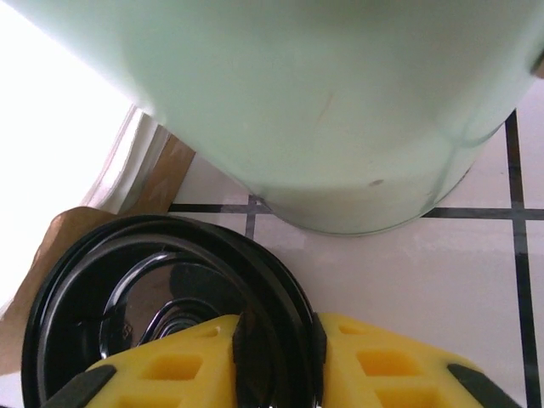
Could you tell me how far apart the round black plastic lid near [145, 290] and the surface at [394, 343] really are? Give it in mm. Digits only. Answer: 82
closer to camera: the surface at [540, 322] or the surface at [394, 343]? Answer: surface at [394, 343]
is the round black plastic lid near [145, 290] further away than 70 mm from cam Answer: yes
Can you tell me which is farther away, the surface at [171, 366] or the surface at [78, 251]? Answer: surface at [78, 251]
Say the depth of the surface at [190, 273]. Give it in mm. Digits only. Answer: 111
How far is the surface at [311, 155] to the surface at [171, 366]? Give it in mm. Digits only. Answer: 54
How far would I have to move to get from the surface at [190, 273] to the surface at [540, 322] in a straight line? Give it in mm. Digits only. Answer: 115
